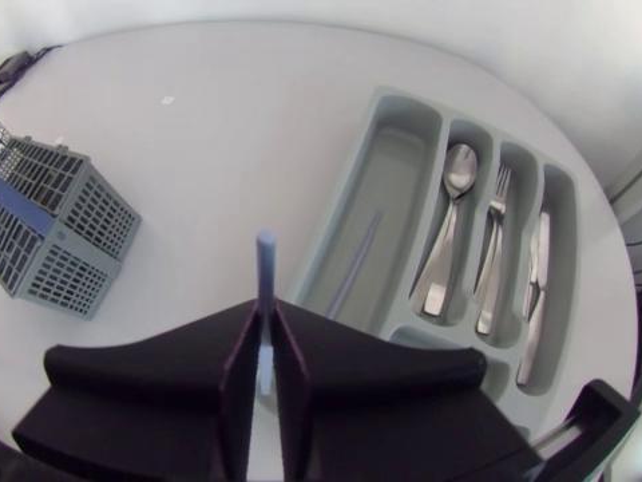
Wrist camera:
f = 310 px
**Question:** How far off is the surface at (512, 117) from whoever took this picture?
**Answer:** Approximately 38.7 centimeters.

**Question:** How far from the camera would you say the surface at (460, 229) is?
**Answer:** Approximately 30.2 centimeters.

**Question:** Farther one, the surface at (355, 68) or the surface at (84, 275)?
**Answer:** The surface at (355, 68).

**Question:** Estimate depth: the surface at (24, 182).
**Answer:** Approximately 19.7 centimeters.

